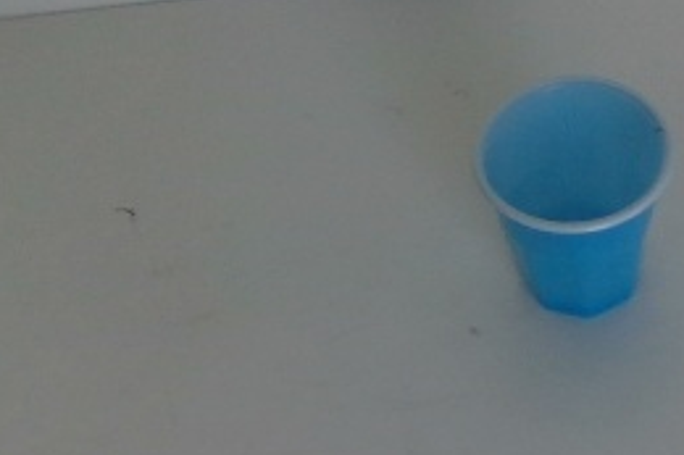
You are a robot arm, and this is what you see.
How wide do my fingers need to spread to hold the cup (cm)?
Answer: 6.3 centimeters or so.
Sanity check: how long is the cup really (cm)?
Answer: 9.0 centimeters, roughly.
